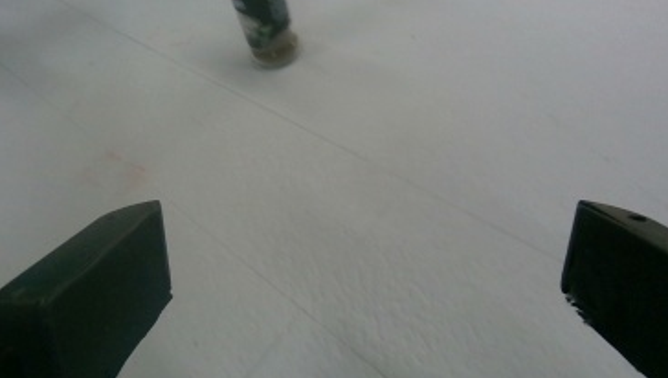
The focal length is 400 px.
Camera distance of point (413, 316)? 18.9 cm
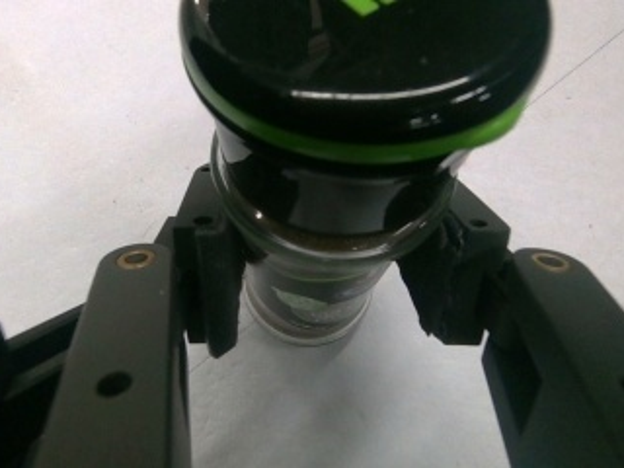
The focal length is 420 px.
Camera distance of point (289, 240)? 6.2 cm
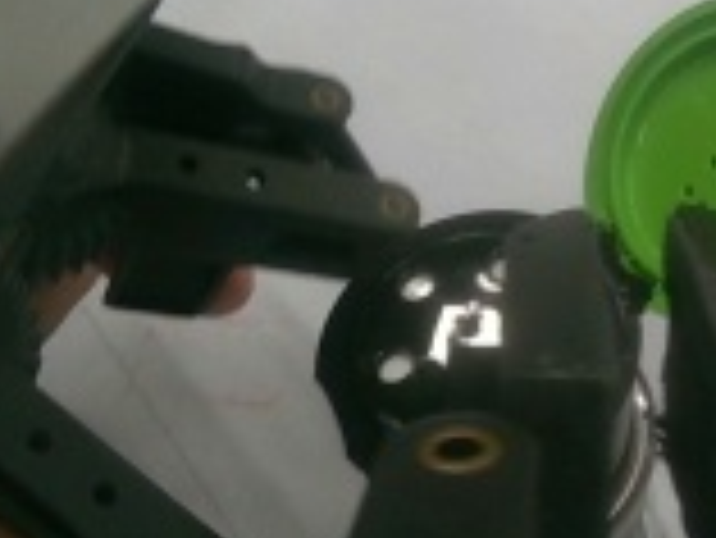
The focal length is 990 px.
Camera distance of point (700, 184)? 11.8 cm
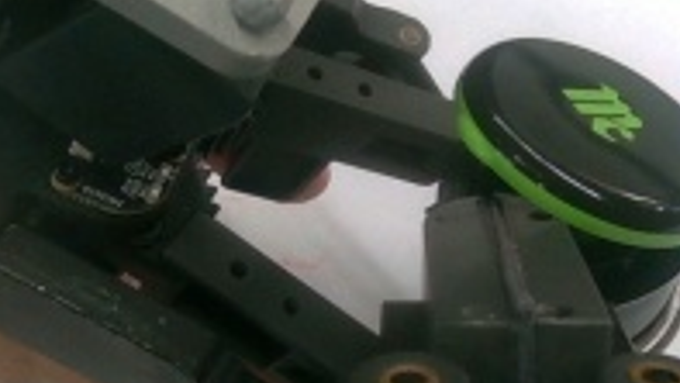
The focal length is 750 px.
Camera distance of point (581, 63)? 14.3 cm
